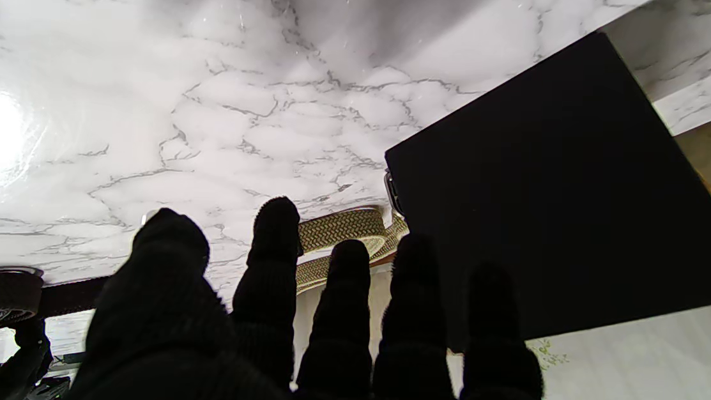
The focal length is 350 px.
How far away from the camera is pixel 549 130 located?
205 mm

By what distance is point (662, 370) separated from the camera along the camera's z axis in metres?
0.461

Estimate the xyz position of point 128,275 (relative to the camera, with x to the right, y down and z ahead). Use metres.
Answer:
(-0.043, 0.014, 0.063)

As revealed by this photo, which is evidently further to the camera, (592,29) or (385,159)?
(385,159)

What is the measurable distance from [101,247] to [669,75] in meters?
0.473

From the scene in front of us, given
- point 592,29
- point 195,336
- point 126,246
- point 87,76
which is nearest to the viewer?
point 195,336

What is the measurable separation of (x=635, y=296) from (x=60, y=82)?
0.901 ft

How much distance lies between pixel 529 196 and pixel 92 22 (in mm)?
220

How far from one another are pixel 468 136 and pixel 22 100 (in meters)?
0.233

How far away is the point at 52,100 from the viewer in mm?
141

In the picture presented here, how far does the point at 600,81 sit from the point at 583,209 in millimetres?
69

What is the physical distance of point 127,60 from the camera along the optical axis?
0.442 ft

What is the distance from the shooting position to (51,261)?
0.290 metres

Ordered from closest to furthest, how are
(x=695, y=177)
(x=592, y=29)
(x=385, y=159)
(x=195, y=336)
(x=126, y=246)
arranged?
(x=195, y=336) < (x=695, y=177) < (x=592, y=29) < (x=385, y=159) < (x=126, y=246)

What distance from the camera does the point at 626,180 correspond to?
0.183 metres

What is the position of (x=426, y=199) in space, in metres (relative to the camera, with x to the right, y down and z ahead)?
(0.047, -0.001, 0.241)

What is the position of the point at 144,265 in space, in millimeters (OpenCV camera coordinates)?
(-40, 13, 64)

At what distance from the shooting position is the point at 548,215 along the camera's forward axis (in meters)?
0.199

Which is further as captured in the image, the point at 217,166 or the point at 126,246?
the point at 126,246

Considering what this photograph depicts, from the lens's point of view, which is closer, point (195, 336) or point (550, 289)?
point (195, 336)

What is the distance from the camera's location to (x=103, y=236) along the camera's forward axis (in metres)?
0.272

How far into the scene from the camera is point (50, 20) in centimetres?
11.2

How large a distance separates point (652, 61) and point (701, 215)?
0.432 feet
